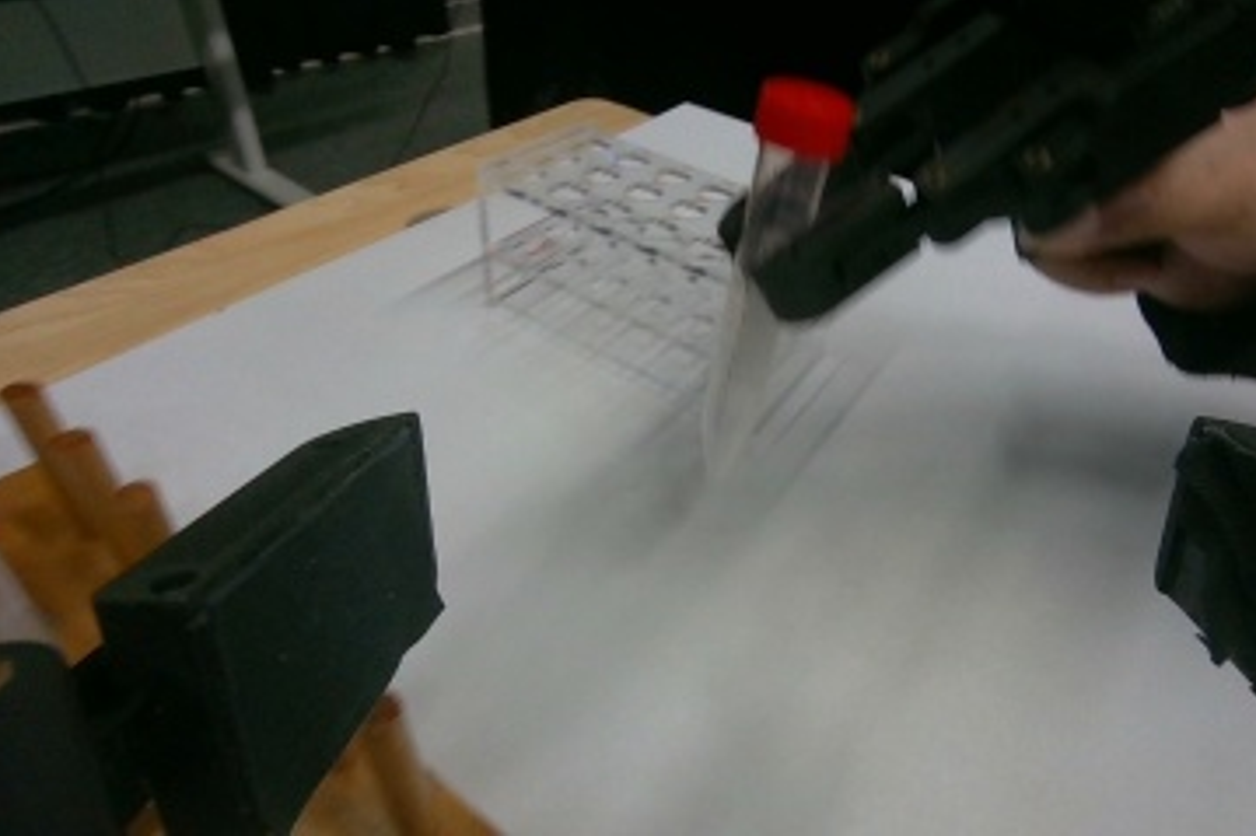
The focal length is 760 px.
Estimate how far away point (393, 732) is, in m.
0.152
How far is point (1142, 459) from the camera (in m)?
0.357
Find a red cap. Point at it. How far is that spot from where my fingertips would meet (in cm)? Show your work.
Where the fingertips would meet: at (789, 467), depth ≈ 11.4 cm
Red cap: at (802, 110), depth ≈ 16.1 cm
Forward = object depth − fingertip depth = 16.1 − 11.4 = 4.7 cm
Right of the fingertips ≈ 0.7 cm
Down from the fingertips ≈ -7.3 cm
Total distance = √(forward² + right² + down²) = √(4.7² + 0.7² + (-7.3)²) = 8.7 cm
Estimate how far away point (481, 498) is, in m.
0.292
